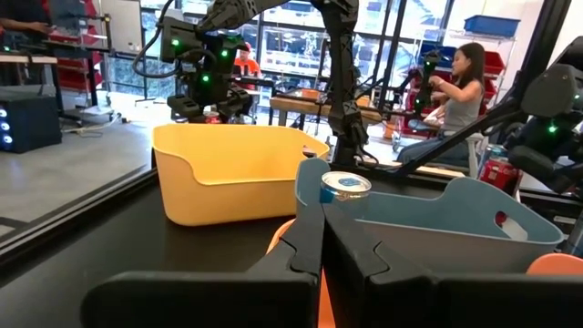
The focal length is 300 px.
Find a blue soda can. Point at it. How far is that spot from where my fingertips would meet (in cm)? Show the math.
Where the fingertips would meet: pixel (321, 218), depth ~ 11.0 cm
Blue soda can: pixel (344, 188), depth ~ 30.0 cm
Ahead = object depth - fingertip depth = 30.0 - 11.0 = 19.0 cm
Right of the fingertips ~ 4.1 cm
Down from the fingertips ~ 0.3 cm
Total distance = sqrt(ahead**2 + right**2 + down**2) = sqrt(19.0**2 + 4.1**2 + 0.3**2) = 19.4 cm
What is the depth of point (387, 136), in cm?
373.8
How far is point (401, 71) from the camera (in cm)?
357.2
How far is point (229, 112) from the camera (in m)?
0.636
